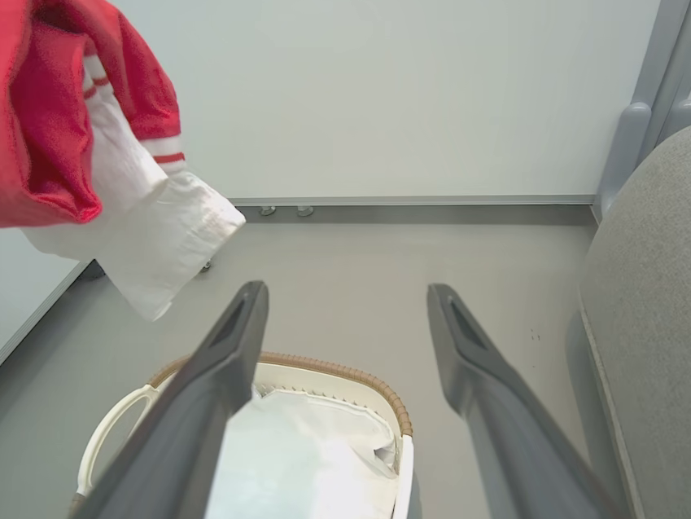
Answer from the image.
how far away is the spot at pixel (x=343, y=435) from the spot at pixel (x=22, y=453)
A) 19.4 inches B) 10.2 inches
A) 19.4 inches
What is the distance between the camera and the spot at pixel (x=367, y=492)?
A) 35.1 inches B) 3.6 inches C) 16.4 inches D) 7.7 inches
C) 16.4 inches
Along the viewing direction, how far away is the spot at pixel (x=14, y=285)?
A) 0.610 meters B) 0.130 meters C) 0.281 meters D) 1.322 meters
A) 0.610 meters
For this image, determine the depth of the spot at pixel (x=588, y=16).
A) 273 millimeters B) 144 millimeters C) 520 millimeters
C) 520 millimeters
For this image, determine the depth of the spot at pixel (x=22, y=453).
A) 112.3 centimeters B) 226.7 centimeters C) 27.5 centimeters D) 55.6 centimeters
D) 55.6 centimeters
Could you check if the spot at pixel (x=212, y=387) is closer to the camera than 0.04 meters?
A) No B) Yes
A) No
